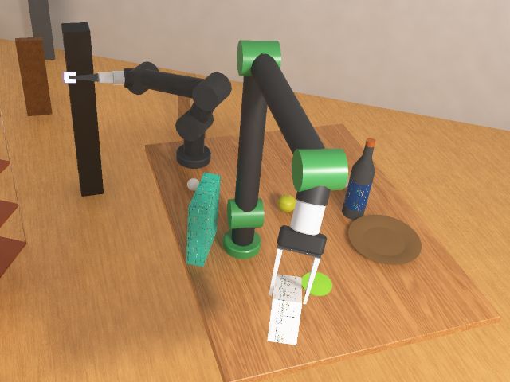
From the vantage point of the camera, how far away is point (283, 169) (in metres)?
2.21

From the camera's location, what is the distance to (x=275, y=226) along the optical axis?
1953 mm

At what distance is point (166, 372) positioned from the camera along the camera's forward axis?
255.3 cm

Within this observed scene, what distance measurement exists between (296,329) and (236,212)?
0.57 m

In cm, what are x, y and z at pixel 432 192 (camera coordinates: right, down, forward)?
(113.3, 1.3, 376.9)

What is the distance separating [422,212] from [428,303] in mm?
1933

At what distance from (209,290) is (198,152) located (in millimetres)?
622

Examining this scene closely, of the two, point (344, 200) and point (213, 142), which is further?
point (213, 142)

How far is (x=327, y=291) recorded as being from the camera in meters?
1.74

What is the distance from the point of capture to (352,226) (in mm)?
1968

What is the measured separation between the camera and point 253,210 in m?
1.74

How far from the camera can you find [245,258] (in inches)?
71.33

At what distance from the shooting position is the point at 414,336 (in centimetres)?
164.3

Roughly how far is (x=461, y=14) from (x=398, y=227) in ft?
8.63

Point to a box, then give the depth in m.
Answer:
(202, 219), 1.661 m

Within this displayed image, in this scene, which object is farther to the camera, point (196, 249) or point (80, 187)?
point (80, 187)

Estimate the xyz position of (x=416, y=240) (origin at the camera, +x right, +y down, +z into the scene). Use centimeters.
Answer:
(53.1, 16.4, 194.2)

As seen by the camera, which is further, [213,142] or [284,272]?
[213,142]

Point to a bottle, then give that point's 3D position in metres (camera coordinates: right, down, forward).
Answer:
[359,183], at (0.341, -0.025, 1.923)
